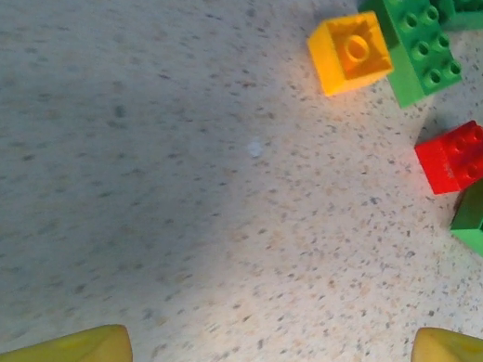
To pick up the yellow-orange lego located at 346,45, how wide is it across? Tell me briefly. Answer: The true width of the yellow-orange lego located at 346,45 is 3.6 centimeters.
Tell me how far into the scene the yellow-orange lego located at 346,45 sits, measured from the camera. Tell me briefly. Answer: From the lens, the yellow-orange lego located at 346,45 is about 17.7 centimeters away.
